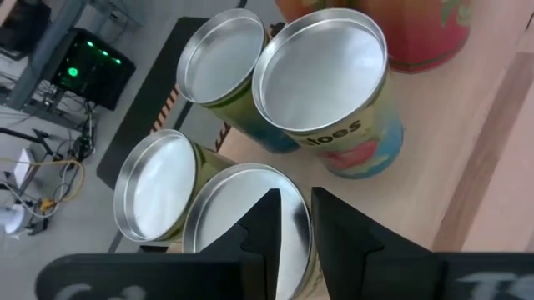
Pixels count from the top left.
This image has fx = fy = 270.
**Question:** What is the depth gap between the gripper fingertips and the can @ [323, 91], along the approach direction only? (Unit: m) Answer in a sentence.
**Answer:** The along-axis distance from the fingertips to the can @ [323, 91] works out to 0.031 metres.

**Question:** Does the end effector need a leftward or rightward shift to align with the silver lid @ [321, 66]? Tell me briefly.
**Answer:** The silver lid @ [321, 66] lies to the gripper's right.

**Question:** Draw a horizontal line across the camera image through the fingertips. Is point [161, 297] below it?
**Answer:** Yes.

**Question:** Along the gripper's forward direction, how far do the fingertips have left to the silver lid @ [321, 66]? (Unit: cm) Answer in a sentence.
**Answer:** The approach-axis offset between the TCP and the silver lid @ [321, 66] is 4.1 centimetres.

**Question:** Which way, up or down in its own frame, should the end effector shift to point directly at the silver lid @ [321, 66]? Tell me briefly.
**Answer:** Move up.

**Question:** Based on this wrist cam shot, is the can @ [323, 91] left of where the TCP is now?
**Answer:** No.

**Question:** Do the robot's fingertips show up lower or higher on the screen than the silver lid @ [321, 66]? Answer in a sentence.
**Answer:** The robot's fingertips are lower in the picture.

